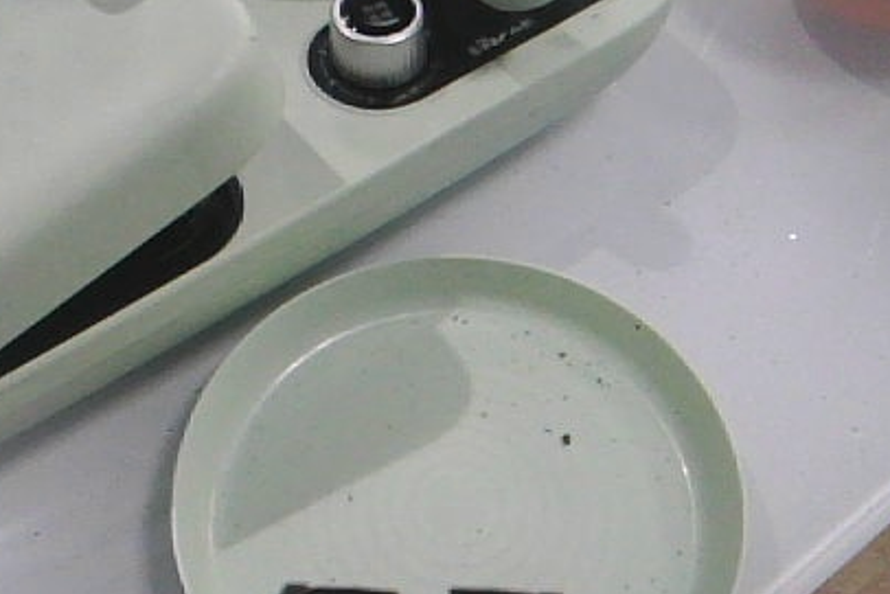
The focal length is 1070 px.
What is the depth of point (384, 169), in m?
0.367
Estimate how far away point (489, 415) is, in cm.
38.0
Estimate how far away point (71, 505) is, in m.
0.367
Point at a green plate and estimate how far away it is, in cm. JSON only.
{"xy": [435, 426], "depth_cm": 37.7}
